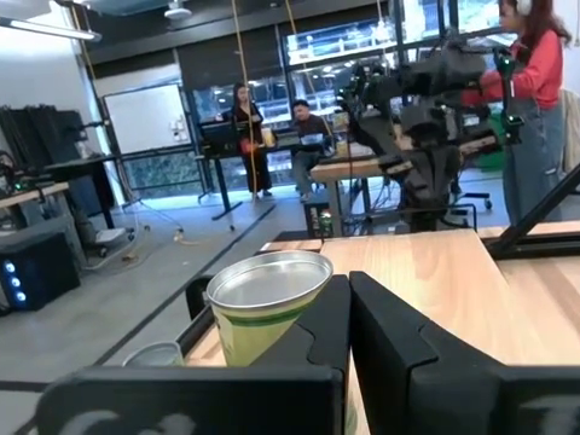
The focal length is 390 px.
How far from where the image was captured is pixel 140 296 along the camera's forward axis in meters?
2.961

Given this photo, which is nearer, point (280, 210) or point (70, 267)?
point (70, 267)

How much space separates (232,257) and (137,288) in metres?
0.794

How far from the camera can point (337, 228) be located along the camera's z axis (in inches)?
89.54

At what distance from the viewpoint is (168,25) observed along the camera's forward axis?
5.055 meters

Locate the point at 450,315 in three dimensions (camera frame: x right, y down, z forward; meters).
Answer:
(0.131, 0.081, 0.313)

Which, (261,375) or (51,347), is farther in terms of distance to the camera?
(51,347)

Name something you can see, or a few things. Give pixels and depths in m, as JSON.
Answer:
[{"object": "table", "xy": [427, 284], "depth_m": 0.372}]

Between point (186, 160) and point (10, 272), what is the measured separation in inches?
106.25

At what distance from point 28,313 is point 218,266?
4.664ft

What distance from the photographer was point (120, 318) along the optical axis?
2662 millimetres

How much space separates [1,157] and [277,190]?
2690 mm

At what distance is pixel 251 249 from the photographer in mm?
3556

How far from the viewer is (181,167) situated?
5302mm

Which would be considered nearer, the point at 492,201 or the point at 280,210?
the point at 492,201

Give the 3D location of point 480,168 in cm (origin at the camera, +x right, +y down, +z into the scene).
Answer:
(186.1, -47.8, 372.8)

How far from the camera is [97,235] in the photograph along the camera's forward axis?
3.956m

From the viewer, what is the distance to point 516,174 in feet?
6.742
